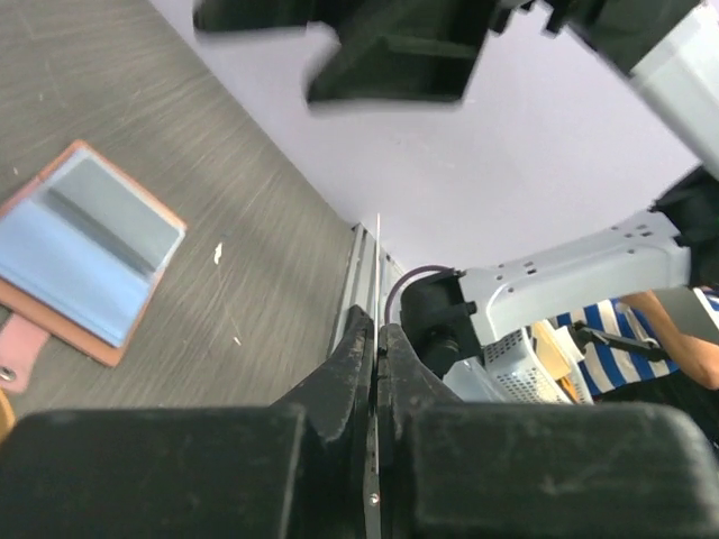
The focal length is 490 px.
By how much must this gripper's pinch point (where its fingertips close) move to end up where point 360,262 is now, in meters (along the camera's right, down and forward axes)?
(-0.003, -0.029, 0.555)

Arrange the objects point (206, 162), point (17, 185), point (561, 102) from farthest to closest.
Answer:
point (561, 102) > point (206, 162) > point (17, 185)

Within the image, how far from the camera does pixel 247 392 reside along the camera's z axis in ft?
1.275

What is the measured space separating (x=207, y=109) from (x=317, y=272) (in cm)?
23.3

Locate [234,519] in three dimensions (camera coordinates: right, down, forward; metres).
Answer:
(-0.008, 0.015, 0.030)

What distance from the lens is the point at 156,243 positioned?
14.91 inches

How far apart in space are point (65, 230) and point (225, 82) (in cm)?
40.6

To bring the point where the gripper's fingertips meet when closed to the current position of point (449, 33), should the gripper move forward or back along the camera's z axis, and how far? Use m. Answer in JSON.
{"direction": "forward", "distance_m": 0.051}

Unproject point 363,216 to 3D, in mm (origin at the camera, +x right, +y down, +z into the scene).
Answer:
(7, -84, 769)

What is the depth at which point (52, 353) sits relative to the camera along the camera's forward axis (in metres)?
0.283

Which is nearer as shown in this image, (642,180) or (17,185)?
(17,185)

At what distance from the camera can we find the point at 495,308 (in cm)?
43.9

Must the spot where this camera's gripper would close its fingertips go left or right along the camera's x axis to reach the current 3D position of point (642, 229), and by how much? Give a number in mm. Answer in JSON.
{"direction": "right", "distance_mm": 250}

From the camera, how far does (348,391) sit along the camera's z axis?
0.293 feet

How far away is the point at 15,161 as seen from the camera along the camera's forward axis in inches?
13.06

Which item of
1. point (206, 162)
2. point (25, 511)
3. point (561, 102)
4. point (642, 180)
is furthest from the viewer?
point (642, 180)

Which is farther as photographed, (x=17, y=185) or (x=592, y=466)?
(x=17, y=185)

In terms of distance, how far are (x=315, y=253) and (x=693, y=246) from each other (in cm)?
39.9

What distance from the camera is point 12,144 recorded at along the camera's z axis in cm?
33.7

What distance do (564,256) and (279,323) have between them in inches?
10.86

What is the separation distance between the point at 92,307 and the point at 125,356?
37 millimetres

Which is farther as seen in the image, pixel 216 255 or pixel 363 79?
pixel 216 255

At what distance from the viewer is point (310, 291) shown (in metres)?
0.551

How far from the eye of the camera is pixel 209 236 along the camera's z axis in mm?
456

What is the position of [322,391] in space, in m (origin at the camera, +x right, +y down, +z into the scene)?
(-0.007, 0.022, 0.088)

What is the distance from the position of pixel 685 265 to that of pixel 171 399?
16.58 inches

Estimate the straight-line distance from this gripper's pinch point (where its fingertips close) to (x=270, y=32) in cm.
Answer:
15.7
